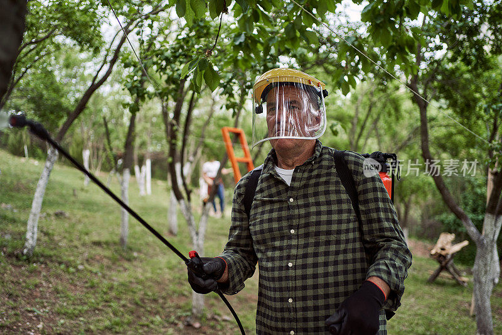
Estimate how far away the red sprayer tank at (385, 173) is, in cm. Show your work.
Edges: (361, 154), (394, 197)
Actual span ≈ 29.3 cm
Apparent span = √((394 − 361)² + (197 − 154)²) = 54 px
Focal length ≈ 380 px
Distance from the camera = focal length × actual span / apparent span = 380 × 29.3 / 54 = 206.2 cm
